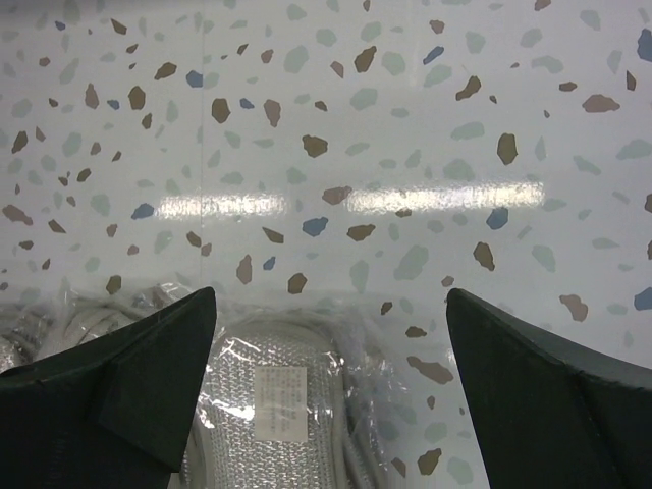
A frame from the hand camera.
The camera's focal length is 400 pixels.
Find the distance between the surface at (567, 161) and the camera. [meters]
0.251 meters
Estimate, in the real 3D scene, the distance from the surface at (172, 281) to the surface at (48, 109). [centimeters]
17.8 centimeters
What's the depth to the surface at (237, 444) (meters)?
0.221 meters
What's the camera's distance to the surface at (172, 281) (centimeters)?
29.6 centimeters
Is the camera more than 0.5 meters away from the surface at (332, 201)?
no
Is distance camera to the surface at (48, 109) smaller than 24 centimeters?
no
